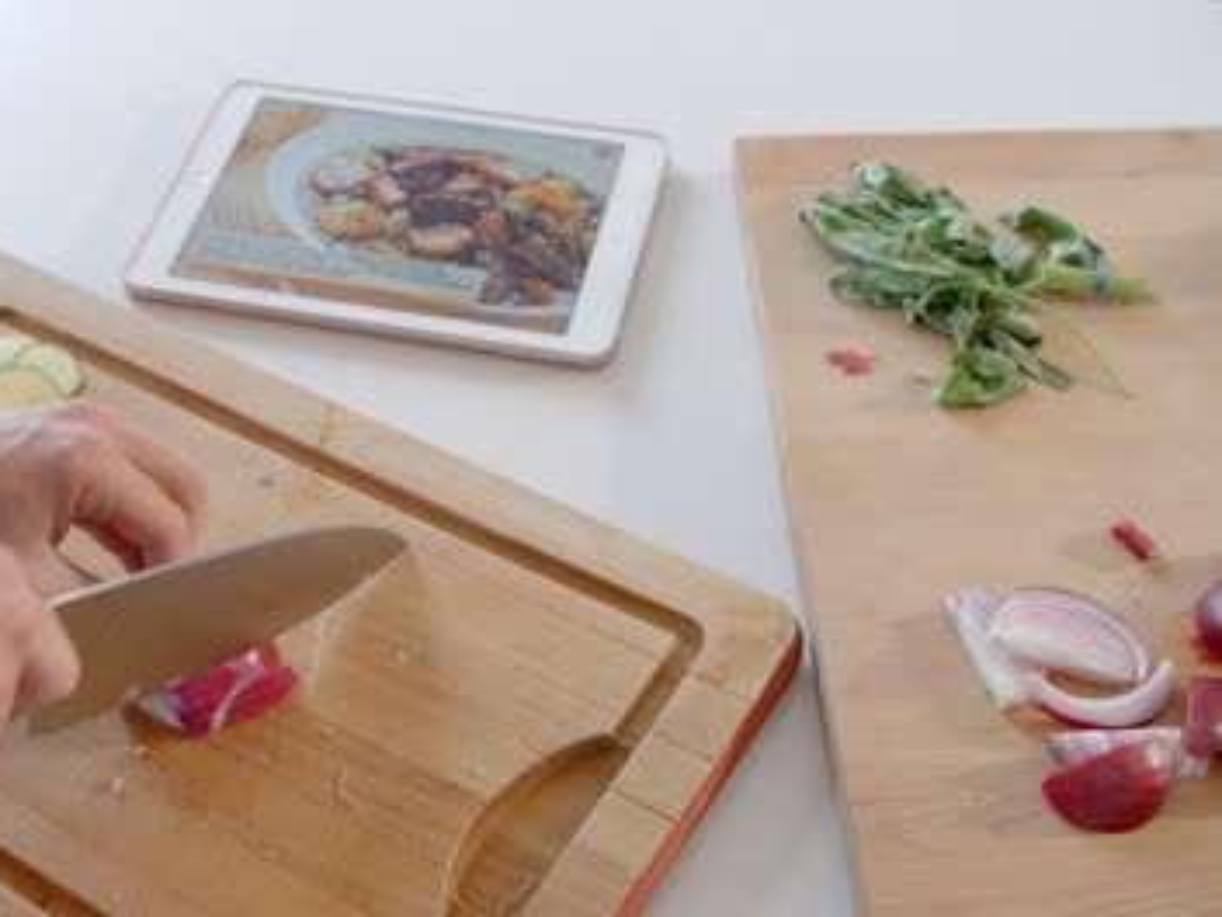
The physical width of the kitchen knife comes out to 3.7 cm.
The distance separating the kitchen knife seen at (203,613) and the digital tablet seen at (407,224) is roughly 30.4 cm.
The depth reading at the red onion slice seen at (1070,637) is 92.9 cm.
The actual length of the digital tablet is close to 21.3 cm.
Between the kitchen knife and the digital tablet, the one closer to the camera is the kitchen knife.
